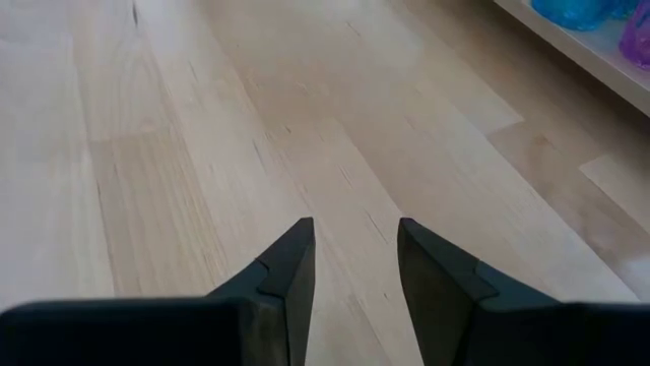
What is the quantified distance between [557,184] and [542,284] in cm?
7.8

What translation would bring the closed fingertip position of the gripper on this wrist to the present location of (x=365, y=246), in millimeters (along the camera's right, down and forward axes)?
(10, 14, 61)

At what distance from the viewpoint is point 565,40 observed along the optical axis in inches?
9.47

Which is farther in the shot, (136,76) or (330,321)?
(136,76)

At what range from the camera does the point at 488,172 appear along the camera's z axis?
0.700ft

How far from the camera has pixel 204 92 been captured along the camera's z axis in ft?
0.715

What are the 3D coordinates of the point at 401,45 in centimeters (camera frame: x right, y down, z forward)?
(6.6, -11.9, 28.5)

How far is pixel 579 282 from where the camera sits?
0.579 ft

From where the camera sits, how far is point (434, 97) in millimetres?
250

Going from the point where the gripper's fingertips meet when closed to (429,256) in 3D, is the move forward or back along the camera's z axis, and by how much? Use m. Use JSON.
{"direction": "back", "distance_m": 0.027}

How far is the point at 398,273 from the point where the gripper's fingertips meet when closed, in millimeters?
67

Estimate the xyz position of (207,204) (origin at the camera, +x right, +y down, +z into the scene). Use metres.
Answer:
(-0.061, 0.011, 0.171)

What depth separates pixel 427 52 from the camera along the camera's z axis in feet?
0.934

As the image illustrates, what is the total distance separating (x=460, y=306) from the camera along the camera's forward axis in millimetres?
69

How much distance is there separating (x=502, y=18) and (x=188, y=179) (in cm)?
35.0

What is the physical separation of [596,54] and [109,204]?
1.041 feet

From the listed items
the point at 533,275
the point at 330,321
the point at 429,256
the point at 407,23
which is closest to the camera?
the point at 429,256

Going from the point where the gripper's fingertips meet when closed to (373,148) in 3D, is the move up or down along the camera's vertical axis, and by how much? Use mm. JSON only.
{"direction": "up", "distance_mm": 40}

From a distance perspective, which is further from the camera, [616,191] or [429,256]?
[616,191]

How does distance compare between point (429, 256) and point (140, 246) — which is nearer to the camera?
point (429, 256)

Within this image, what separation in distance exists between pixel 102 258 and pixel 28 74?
0.472 ft

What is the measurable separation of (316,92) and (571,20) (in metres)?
0.201

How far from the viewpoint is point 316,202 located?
0.181 m

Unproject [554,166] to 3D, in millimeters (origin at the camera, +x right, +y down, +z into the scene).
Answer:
(157, -12, 226)

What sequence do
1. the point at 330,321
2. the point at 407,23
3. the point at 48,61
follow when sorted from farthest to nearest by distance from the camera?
the point at 407,23 > the point at 48,61 > the point at 330,321

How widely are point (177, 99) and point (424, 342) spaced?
0.646ft

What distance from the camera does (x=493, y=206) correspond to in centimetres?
19.8
